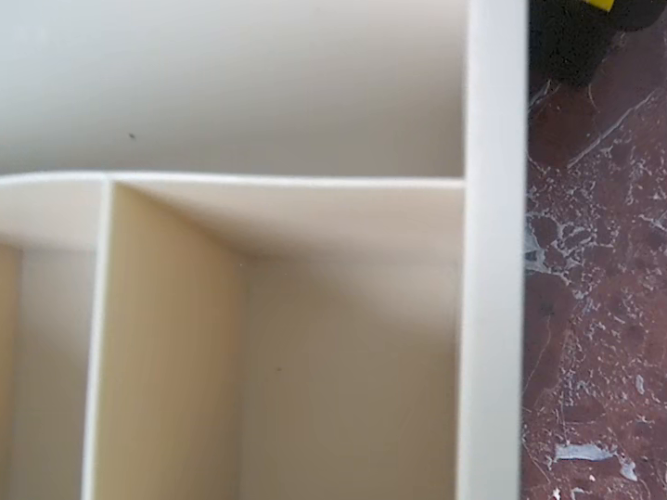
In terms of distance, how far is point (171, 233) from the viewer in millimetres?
116

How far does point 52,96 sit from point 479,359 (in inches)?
4.77

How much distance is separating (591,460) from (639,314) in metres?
0.085

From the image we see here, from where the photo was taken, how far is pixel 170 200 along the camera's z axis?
0.109 m

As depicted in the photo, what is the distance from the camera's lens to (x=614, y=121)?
0.359m

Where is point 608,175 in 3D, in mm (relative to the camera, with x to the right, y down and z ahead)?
(163, -42, 354)

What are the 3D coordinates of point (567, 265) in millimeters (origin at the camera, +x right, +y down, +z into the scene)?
(138, 8, 350)

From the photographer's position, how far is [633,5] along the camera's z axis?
0.241 meters

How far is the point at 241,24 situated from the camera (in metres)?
0.149

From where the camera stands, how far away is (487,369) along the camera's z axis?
0.217 ft

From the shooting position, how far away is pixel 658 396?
0.326 meters

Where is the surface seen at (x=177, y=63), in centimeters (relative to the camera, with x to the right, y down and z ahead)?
(-3.1, -3.6, 15.0)

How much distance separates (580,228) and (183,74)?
269mm

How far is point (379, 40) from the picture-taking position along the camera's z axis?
0.465 feet

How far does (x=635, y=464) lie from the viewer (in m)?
0.322

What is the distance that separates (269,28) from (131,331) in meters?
0.072
